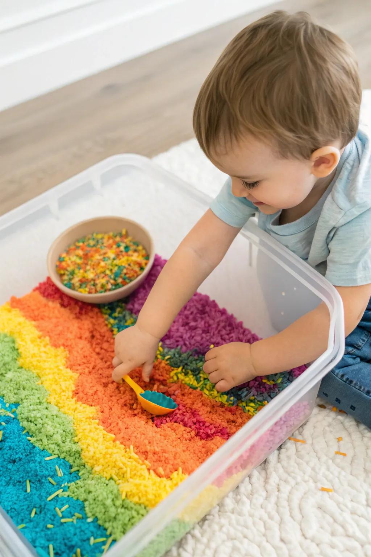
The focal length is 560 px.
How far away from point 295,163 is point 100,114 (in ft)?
3.52

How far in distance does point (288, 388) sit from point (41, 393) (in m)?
0.38

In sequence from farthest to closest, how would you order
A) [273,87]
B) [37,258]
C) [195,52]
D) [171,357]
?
[195,52] > [37,258] > [171,357] > [273,87]

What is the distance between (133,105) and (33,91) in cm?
31

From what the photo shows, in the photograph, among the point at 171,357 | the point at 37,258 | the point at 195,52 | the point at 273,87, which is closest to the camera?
the point at 273,87

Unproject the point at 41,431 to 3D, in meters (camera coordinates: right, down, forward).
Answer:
(-0.21, 0.22, 0.80)

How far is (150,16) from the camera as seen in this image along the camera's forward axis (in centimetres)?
180

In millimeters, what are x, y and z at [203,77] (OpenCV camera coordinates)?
(55, -618, 1722)

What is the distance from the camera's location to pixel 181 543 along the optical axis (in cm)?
74

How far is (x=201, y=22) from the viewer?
1945 mm

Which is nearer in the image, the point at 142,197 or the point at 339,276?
the point at 339,276

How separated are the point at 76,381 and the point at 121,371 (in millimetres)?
79

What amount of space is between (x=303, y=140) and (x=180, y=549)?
0.54m

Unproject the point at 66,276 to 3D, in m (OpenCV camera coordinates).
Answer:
(-0.22, 0.00, 1.04)

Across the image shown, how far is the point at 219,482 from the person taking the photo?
27.9 inches

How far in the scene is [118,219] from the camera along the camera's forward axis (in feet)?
3.69

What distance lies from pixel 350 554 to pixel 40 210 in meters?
0.77

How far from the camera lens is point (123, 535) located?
0.67m

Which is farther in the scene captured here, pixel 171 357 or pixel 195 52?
pixel 195 52

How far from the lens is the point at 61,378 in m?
0.88

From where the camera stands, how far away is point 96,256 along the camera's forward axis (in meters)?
1.06

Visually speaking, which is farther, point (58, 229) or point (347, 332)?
point (58, 229)

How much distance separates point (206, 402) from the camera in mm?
855
